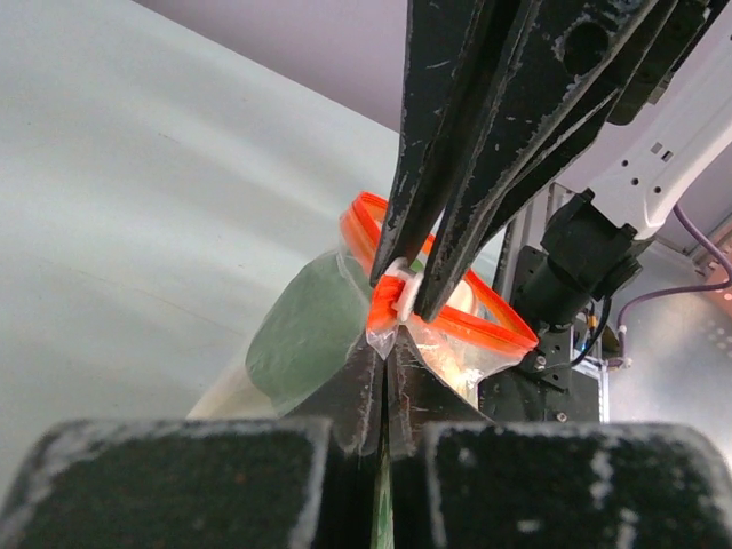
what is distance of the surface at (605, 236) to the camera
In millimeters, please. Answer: ~417 mm
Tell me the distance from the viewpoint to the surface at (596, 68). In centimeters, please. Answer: ~8.8 cm
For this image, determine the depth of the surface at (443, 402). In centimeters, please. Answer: ~8.6 cm
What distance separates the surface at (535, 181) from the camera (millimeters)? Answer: ~142 mm
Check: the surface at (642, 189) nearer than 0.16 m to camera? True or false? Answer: false
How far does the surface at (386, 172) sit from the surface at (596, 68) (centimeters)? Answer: ~55.4 cm
